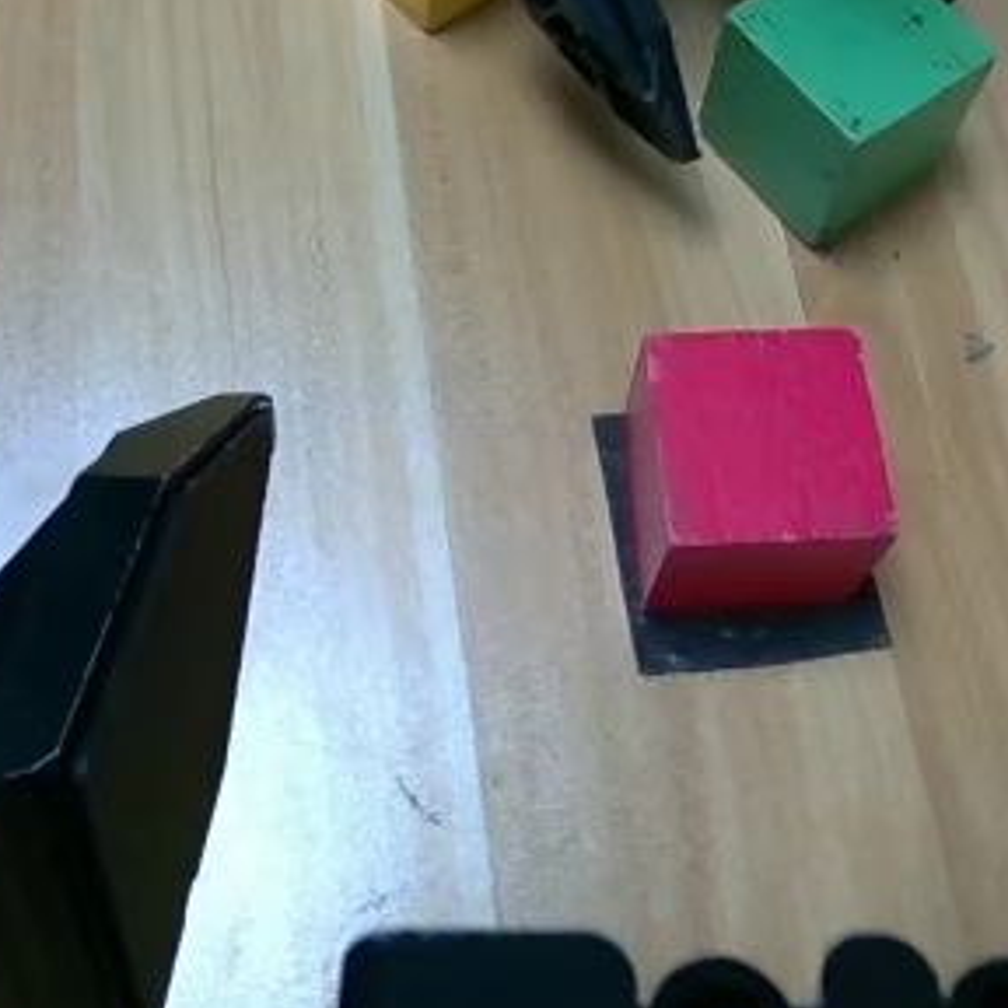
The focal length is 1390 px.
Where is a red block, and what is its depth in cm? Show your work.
Position in the image: (754, 435)
Opposite edges: (753, 329), (767, 606)
Size in pixels = sqrt((767 - 753)**2 + (606 - 329)**2) = 277 px
Real size ~ 5.2 cm
Distance from the camera = focal length * real size / size in pixels = 1390 * 5.2 / 277 = 26.1 cm
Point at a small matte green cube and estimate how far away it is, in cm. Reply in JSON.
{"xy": [848, 75], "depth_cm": 28.1}
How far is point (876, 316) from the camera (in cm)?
29.8
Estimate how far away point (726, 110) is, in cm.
30.4
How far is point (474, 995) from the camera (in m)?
0.061
